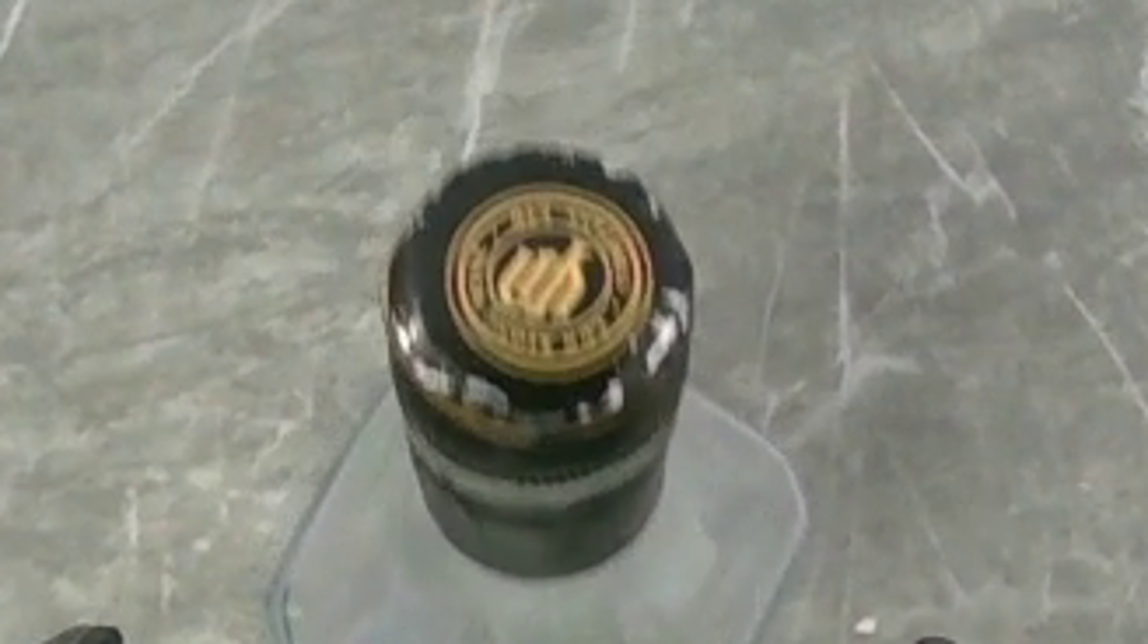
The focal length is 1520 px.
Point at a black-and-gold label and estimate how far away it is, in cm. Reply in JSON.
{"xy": [544, 253], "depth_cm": 13.6}
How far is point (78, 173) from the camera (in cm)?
45.3
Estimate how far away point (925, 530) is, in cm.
42.1
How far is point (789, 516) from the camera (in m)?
0.22
